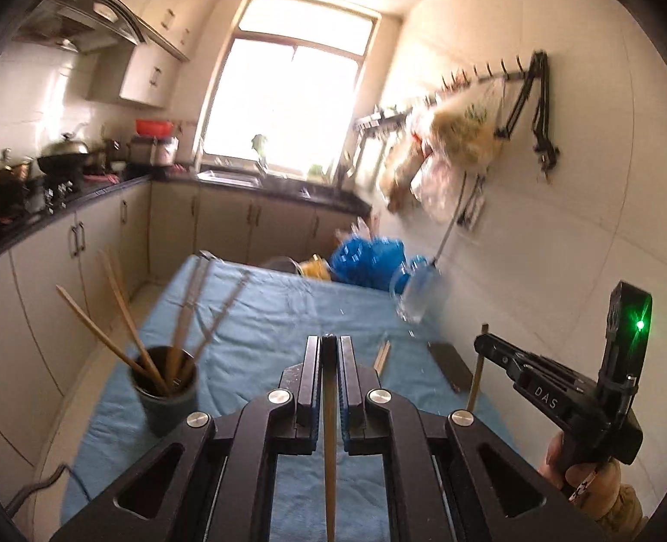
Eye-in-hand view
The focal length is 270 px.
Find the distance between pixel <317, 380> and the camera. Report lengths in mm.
I'd estimate 88mm.
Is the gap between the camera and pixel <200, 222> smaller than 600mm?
No.
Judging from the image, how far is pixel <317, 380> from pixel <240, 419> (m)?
Around 0.033m, point to point.
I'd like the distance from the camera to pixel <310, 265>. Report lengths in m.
I'd say 1.097m.
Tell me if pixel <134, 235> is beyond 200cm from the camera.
No.
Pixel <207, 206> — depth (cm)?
I'd say 146.7cm.
